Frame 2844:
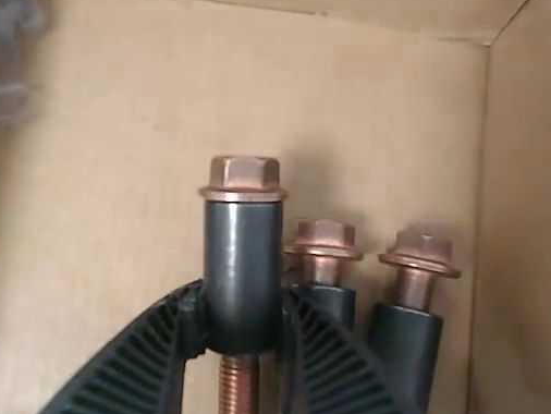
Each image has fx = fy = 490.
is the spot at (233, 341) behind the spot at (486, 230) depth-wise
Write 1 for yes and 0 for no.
0

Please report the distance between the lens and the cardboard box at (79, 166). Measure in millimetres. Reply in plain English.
It's about 165 mm away.

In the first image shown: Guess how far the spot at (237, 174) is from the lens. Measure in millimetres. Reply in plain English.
118 mm.

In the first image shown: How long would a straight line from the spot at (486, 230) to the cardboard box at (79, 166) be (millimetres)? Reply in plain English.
Close to 135 mm.

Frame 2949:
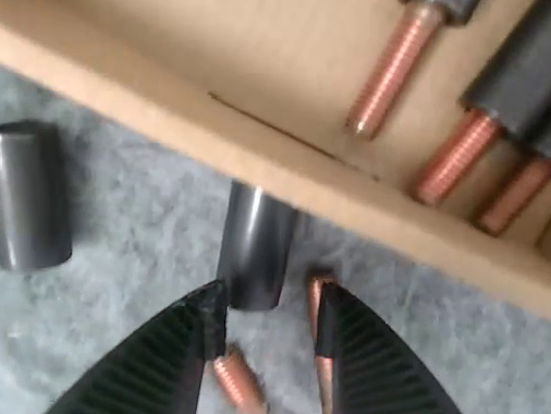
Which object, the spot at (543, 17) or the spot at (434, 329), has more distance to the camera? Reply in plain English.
It would be the spot at (434, 329).

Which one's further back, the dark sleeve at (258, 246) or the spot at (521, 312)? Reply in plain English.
My answer is the spot at (521, 312).

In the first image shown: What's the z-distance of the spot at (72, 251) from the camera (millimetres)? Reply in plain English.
Looks like 160 mm.

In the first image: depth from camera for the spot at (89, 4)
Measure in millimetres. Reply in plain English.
174 mm or so.

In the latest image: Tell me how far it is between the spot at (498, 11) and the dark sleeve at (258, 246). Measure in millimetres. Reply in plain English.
The distance is about 89 mm.

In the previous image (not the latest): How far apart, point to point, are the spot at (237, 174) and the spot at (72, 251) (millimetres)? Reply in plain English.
About 75 mm apart.

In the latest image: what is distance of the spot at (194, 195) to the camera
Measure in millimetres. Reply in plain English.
Close to 141 mm.

